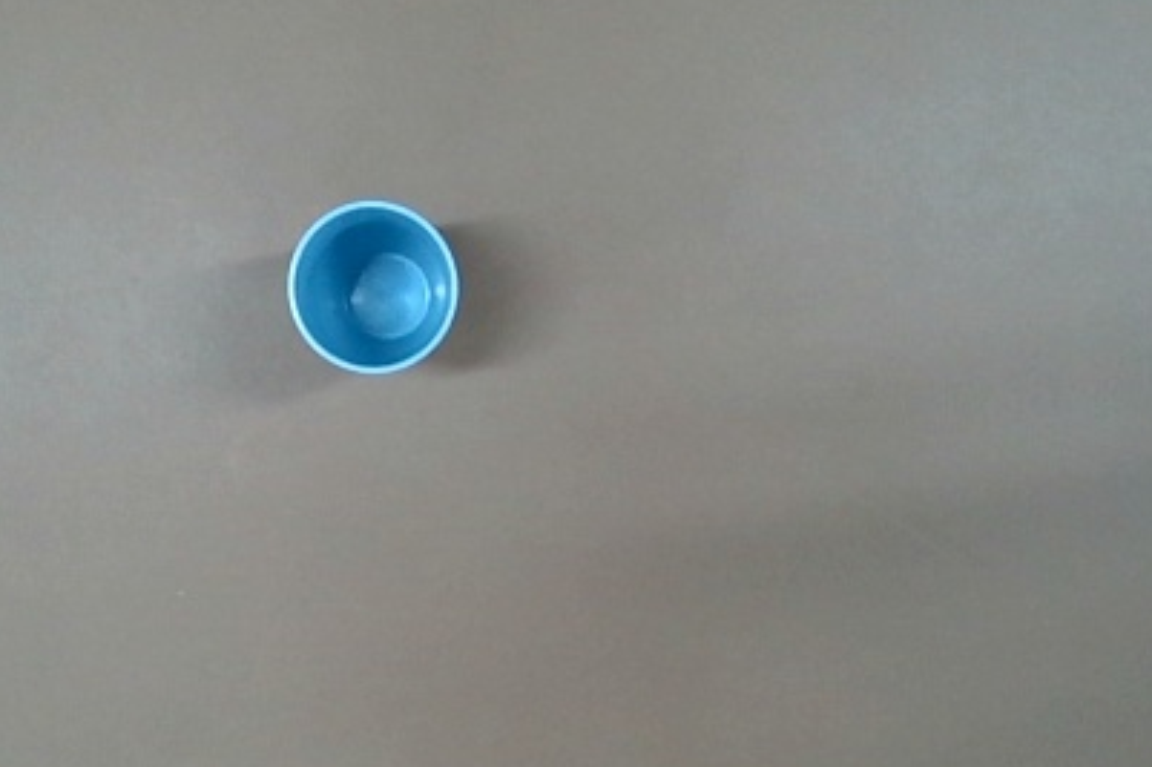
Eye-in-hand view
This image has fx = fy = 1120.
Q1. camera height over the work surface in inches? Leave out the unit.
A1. 24.1

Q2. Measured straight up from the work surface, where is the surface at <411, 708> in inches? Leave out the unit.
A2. 0.0

